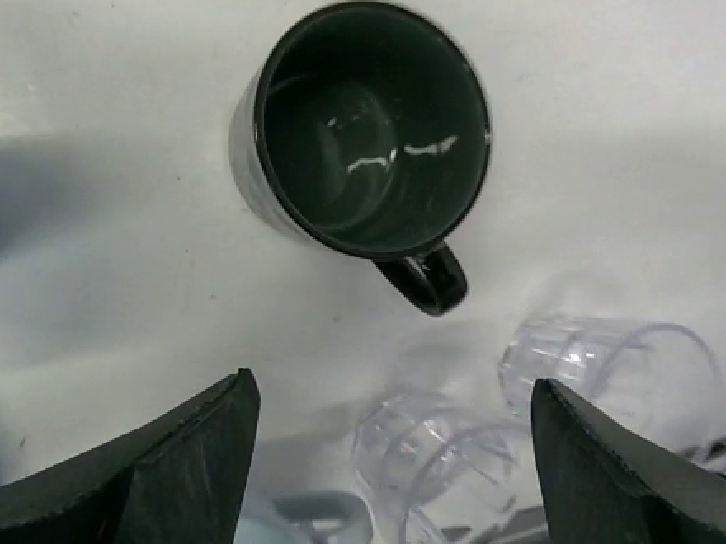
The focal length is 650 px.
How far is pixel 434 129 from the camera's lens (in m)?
0.267

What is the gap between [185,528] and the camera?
0.105m

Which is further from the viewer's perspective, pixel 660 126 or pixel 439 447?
pixel 660 126

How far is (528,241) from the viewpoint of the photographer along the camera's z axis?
0.361 meters

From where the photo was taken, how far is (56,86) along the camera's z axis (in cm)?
27.9

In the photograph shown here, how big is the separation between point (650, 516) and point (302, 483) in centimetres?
27.5

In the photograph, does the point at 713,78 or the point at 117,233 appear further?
the point at 713,78

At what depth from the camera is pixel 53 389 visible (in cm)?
28.5

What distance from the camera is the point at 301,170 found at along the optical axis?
0.311 metres

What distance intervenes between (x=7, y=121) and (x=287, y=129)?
4.43 inches

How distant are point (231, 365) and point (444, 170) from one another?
13.6cm

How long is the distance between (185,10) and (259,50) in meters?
0.034

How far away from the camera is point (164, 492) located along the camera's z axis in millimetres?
98

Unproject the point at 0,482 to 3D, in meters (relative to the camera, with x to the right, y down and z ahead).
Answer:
(-0.153, 0.090, 0.281)

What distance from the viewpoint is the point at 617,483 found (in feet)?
0.271

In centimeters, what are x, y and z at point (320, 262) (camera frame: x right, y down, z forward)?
(-2.0, -0.4, 32.1)

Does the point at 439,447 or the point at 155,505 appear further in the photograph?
the point at 439,447

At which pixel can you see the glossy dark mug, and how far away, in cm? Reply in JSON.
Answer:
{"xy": [362, 127], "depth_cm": 31.5}
